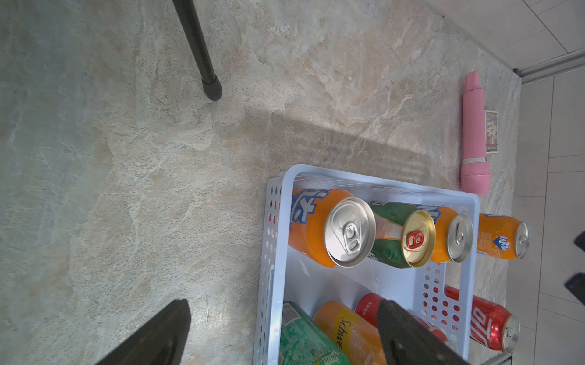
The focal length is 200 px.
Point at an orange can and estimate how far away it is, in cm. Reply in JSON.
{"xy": [504, 233], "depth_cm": 31.2}
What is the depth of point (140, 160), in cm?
19.8
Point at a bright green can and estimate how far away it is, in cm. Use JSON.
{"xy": [307, 347], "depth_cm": 18.8}
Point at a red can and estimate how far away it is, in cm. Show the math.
Pixel: (494, 323)
Edges: (485, 345), (500, 305)
Apparent size = √((500 − 485)² + (345 − 305)²) = 43 px
Physical size ≈ 6.4 cm
Distance = focal length × physical size / apparent size = 200 × 6.4 / 43 = 29.8 cm
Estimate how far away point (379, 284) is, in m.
0.341
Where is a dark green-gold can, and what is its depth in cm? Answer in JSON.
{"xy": [403, 248], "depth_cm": 19.4}
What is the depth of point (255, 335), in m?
0.250
